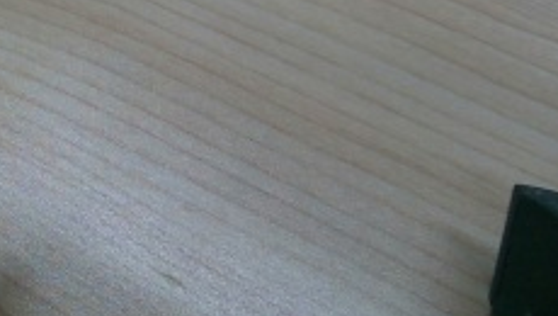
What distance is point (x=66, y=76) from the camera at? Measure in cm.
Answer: 11.3cm
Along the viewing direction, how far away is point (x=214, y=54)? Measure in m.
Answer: 0.121m
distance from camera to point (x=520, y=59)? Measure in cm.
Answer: 13.2cm
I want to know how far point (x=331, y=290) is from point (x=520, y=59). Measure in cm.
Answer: 7.3cm
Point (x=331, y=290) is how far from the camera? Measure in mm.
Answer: 100mm
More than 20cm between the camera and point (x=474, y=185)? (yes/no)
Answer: no
